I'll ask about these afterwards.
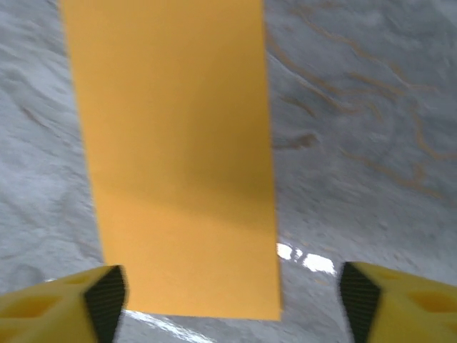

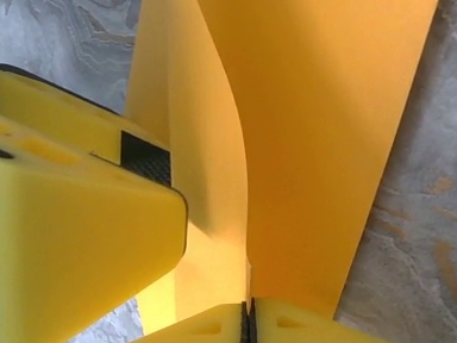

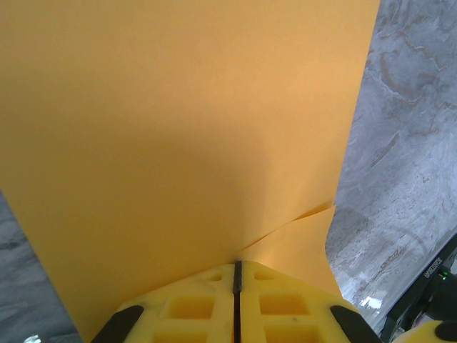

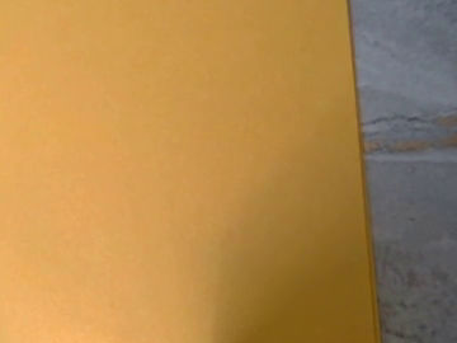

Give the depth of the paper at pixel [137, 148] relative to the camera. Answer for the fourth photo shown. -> 0.084 meters
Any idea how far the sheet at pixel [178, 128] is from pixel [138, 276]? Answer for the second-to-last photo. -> 0.038 meters
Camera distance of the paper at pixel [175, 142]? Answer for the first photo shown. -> 0.133 meters
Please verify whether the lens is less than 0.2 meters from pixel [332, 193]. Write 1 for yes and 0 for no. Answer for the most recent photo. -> 1
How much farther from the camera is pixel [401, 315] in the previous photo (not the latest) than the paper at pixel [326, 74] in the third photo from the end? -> 0.220 meters
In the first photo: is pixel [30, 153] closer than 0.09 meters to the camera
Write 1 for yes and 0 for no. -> 0
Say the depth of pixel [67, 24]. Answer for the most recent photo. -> 0.085 meters
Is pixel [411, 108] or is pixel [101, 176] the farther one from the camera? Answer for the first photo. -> Pixel [101, 176]
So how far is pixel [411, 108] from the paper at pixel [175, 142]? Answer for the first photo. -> 0.101 meters
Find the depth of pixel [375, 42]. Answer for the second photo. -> 0.086 meters
